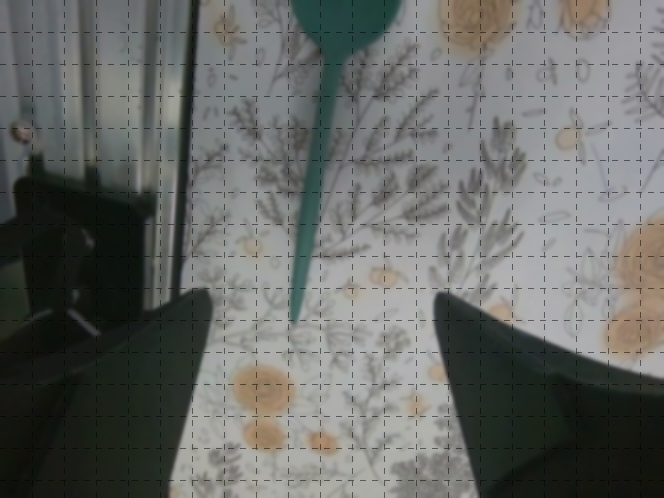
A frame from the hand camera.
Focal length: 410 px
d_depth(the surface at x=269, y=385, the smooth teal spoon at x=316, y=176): 6 cm.
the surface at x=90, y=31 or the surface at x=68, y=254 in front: The surface at x=90, y=31.
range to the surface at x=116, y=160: 19 cm.
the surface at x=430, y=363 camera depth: 22 cm.
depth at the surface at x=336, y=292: 21 cm.
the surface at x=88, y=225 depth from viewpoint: 21 cm.
